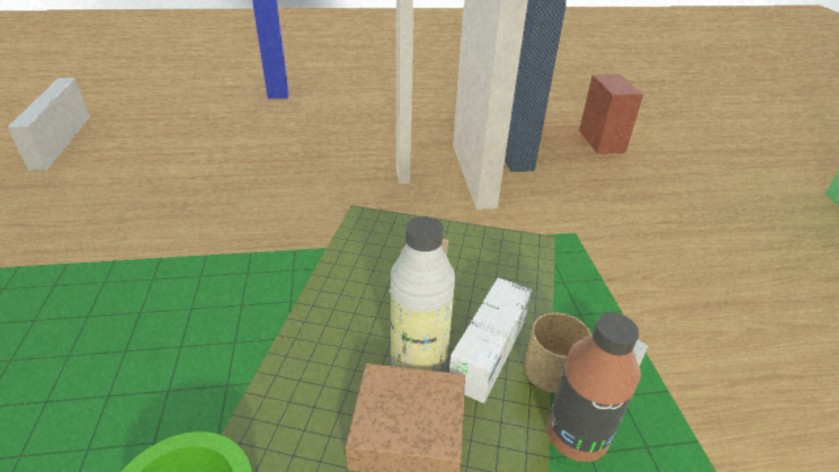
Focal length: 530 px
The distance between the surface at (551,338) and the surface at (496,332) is 73 mm.
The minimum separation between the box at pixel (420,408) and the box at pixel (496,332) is 4 mm.
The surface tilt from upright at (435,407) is 90 deg.
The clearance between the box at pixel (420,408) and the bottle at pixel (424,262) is 8 mm.
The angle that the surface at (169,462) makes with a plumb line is 0 deg.
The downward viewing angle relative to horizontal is 38 deg.
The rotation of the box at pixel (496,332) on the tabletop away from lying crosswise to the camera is 62 deg.
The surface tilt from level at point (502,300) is 0 deg.
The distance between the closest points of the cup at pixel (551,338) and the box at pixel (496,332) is 17 mm.
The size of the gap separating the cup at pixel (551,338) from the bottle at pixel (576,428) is 13 mm.
